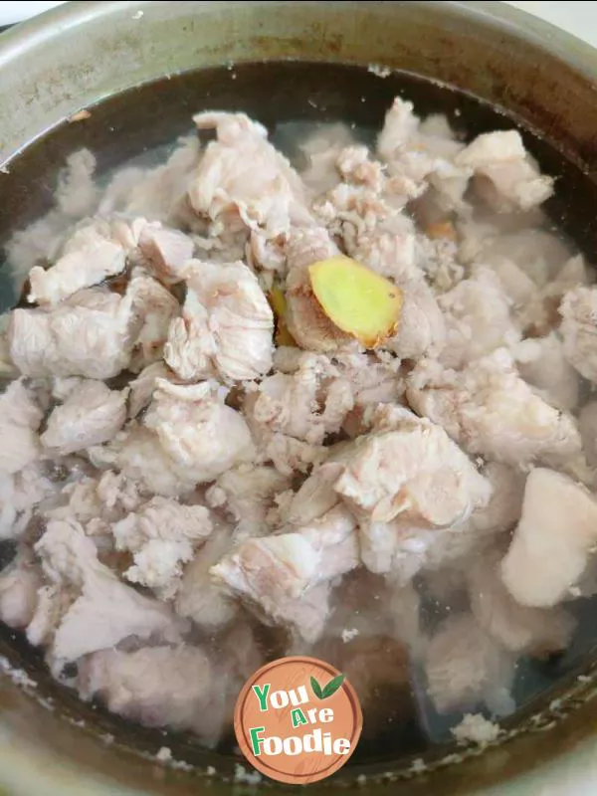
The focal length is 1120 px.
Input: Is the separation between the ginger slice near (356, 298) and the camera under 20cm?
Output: nope
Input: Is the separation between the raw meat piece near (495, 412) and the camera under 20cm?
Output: nope
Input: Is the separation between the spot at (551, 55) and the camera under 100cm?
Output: yep
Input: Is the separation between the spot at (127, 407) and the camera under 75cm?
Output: yep
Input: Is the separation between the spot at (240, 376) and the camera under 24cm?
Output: nope
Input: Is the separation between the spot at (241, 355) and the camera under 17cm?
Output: nope
